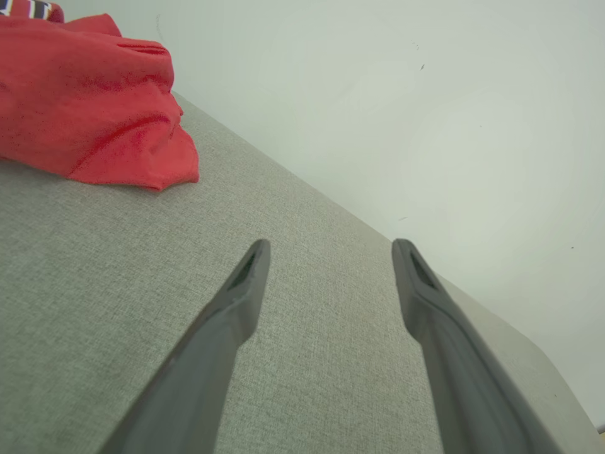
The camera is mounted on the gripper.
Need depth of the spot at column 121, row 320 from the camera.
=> The estimated depth of the spot at column 121, row 320 from the camera is 0.156 metres.
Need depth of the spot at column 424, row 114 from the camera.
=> The estimated depth of the spot at column 424, row 114 from the camera is 0.525 metres.
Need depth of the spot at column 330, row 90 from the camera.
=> The estimated depth of the spot at column 330, row 90 from the camera is 0.516 metres.
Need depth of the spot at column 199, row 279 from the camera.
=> The estimated depth of the spot at column 199, row 279 from the camera is 0.195 metres.
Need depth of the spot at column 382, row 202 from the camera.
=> The estimated depth of the spot at column 382, row 202 from the camera is 0.611 metres.
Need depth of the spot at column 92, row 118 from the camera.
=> The estimated depth of the spot at column 92, row 118 from the camera is 0.171 metres.
